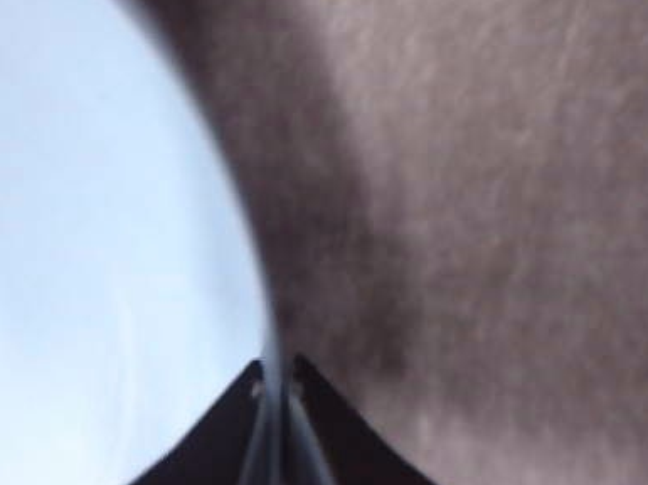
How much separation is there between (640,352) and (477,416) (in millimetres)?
29

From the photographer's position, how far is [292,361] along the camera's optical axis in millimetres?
127

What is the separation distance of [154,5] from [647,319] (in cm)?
11.0

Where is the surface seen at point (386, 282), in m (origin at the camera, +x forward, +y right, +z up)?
(0.142, 0.012, -0.007)

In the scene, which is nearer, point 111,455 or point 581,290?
point 581,290

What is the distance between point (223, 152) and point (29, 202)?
0.042 metres

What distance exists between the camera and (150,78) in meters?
0.144

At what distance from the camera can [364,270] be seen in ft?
0.469

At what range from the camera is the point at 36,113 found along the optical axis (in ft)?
0.496

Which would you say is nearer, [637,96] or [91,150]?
[637,96]

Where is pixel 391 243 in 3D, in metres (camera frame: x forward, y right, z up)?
(0.141, 0.012, 0.000)

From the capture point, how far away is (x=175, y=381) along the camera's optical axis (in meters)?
0.149

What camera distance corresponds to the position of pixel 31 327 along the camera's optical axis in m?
0.158

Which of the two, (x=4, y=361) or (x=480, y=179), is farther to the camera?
(x=4, y=361)

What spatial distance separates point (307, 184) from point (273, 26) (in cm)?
3.2

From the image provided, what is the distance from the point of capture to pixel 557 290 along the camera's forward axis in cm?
13.2

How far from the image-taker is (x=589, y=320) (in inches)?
5.15

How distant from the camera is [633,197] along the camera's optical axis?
0.128m

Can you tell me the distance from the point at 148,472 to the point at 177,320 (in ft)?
0.196

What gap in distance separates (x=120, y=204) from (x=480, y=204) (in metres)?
0.069

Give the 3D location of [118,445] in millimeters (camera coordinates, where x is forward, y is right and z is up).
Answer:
(154, -42, -42)
